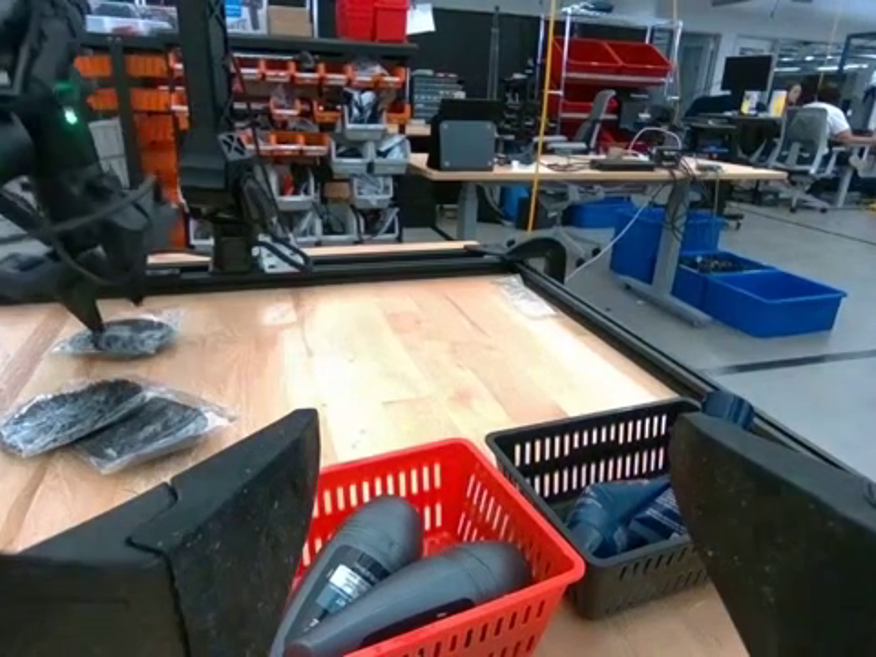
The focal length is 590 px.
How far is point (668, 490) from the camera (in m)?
0.333
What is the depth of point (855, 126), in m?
5.078
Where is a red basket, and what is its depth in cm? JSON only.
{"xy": [440, 473], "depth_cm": 32.4}
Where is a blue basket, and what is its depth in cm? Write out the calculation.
Position in the image: (772, 303)
Edges: (710, 284), (833, 325)
Size in the image = sqrt((833 - 710)^2 + (325 - 284)^2) = 130 px
Real size: about 64.5 cm
Depth = focal length * real size / size in the image = 590 * 64.5 / 130 = 292.7 cm
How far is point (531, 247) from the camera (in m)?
0.815
